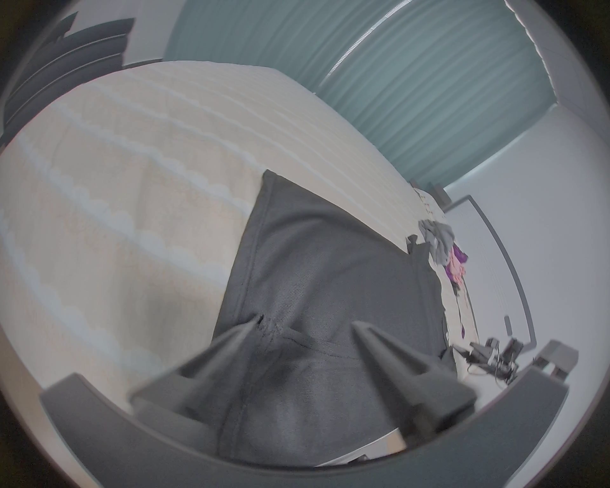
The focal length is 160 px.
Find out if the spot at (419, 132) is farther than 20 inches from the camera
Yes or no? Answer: Yes.
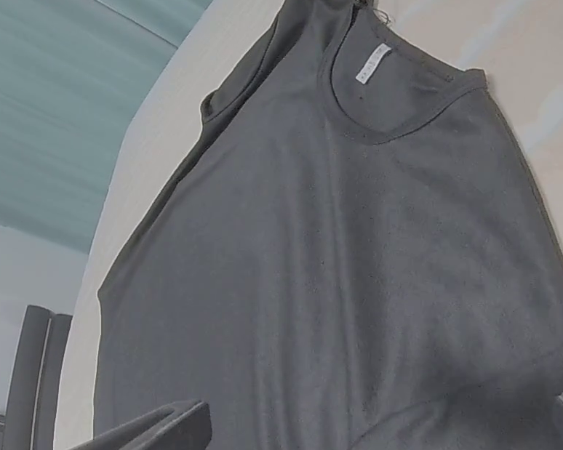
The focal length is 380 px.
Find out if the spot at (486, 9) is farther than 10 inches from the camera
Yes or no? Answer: No.
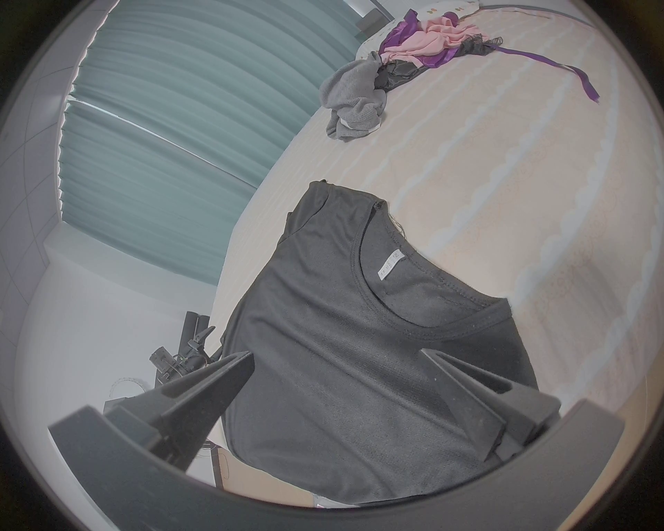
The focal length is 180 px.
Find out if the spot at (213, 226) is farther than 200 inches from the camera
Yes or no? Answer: No.
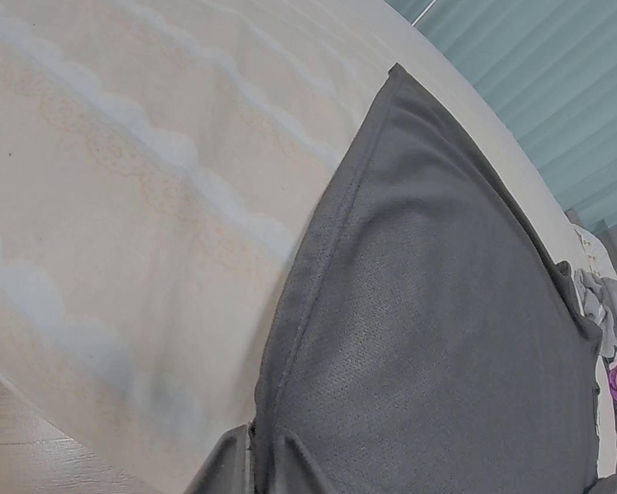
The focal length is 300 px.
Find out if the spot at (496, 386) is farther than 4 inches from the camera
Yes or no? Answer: Yes.
